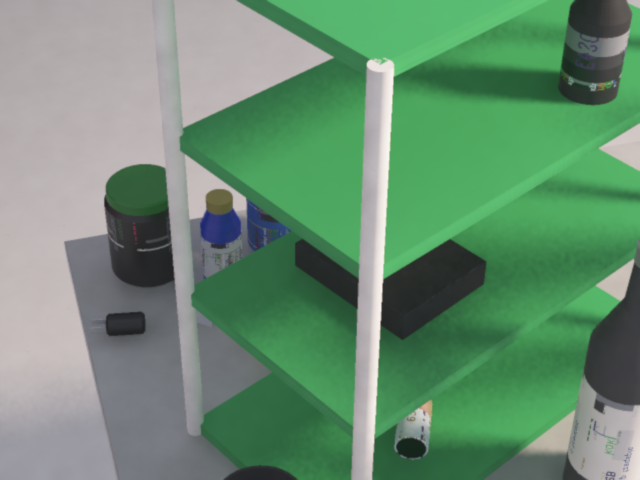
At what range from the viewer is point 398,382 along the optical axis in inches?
42.74

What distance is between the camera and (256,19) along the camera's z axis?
3.469 meters

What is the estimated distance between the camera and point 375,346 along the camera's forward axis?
96.6cm

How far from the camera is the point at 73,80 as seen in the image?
3.221 metres

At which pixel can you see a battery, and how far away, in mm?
(414,433), 1231 mm

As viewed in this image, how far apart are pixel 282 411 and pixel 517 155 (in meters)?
0.404

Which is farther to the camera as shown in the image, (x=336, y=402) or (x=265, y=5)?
(x=336, y=402)

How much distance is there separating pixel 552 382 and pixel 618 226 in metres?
0.187

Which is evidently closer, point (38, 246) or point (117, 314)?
point (117, 314)

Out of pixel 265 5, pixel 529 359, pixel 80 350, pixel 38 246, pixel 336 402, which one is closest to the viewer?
pixel 265 5

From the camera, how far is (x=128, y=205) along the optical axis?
138.8 cm

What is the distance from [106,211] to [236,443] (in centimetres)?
31.9

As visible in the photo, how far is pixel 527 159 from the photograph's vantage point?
1039 mm

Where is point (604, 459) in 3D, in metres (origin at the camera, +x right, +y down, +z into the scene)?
(0.261, 0.202, 1.171)

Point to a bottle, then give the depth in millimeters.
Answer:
[220,232], 1404 millimeters

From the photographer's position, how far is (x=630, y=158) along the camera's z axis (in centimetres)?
167.0

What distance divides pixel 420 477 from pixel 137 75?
86.08 inches

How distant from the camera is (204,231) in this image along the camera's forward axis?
1.410 metres

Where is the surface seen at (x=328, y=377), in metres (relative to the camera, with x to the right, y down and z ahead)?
(0.007, 0.118, 1.089)
